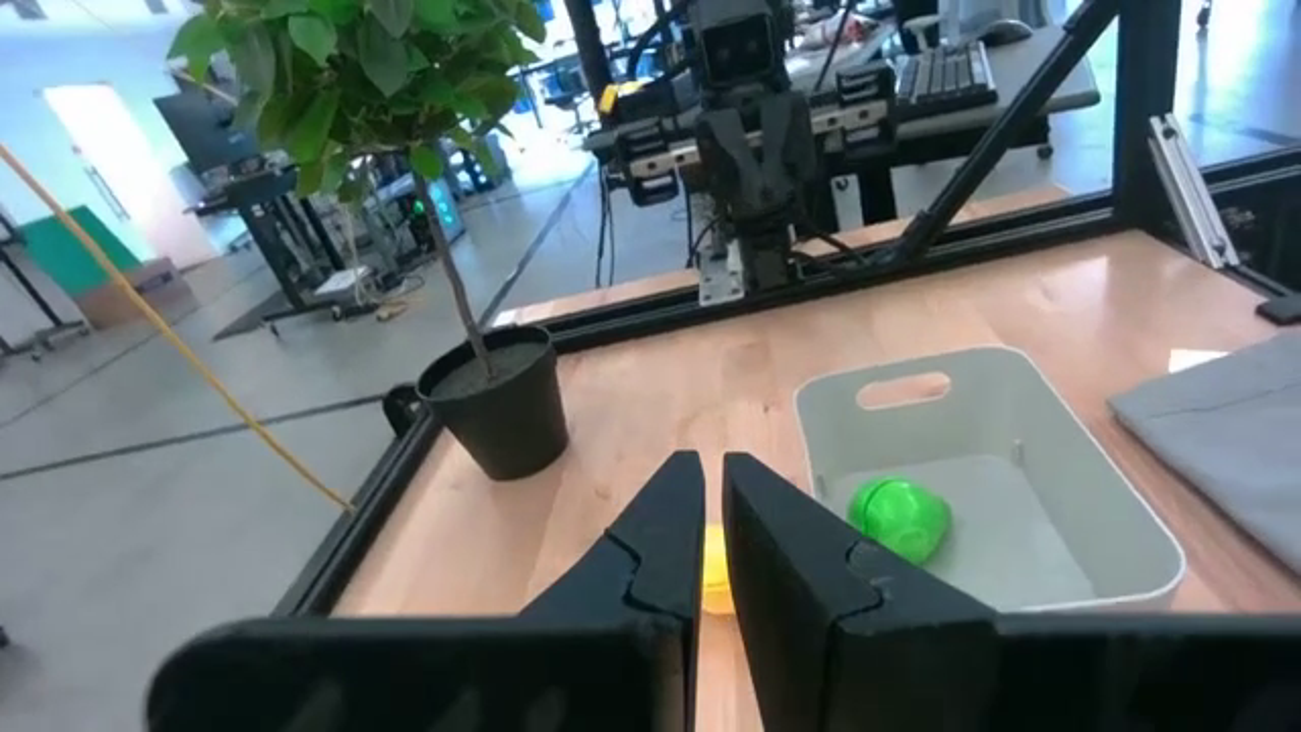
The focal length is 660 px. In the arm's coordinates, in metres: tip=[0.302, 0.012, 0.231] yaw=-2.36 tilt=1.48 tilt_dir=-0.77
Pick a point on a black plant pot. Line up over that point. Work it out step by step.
Black plant pot: pixel (503, 415)
Spot straight below the gripper: below the image
Gap right in the image ≈ -0.177 m
Gap up in the image ≈ 0.364 m
Image right, in the arm's axes = (cos(yaw), sin(yaw)) = (cos(-2.36), sin(-2.36)) = (-0.710, -0.704)
Image up, in the arm's axes = (-sin(yaw), cos(yaw)) = (0.704, -0.710)
Move = gap right × image right + gap up × image up = -0.177 × (-0.710, -0.704) + 0.364 × (0.704, -0.710) = (0.382, -0.134) m
Goal = tip + move = (0.302, 0.012) + (0.382, -0.134) = (0.684, -0.122) m
Length of the move = √(0.382² + (-0.134)²) = 0.405 m
Lined up already (within 0.02 m)? 0.405 ≥ 0.02, so no
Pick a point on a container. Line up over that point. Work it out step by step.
Container: pixel (956, 423)
Spot straight below the gripper: below the image
Gap right in the image ≈ 0.140 m
Gap up in the image ≈ 0.281 m
Image right, in the arm's axes = (cos(yaw), sin(yaw)) = (cos(-2.36), sin(-2.36)) = (-0.710, -0.704)
Image up, in the arm's axes = (-sin(yaw), cos(yaw)) = (0.704, -0.710)
Move = gap right × image right + gap up × image up = 0.140 × (-0.710, -0.704) + 0.281 × (0.704, -0.710) = (0.098, -0.298) m
Goal = tip + move = (0.302, 0.012) + (0.098, -0.298) = (0.400, -0.286) m
Length of the move = √(0.098² + (-0.298)²) = 0.314 m
Lined up already (within 0.02 m)? 0.314 ≥ 0.02, so no
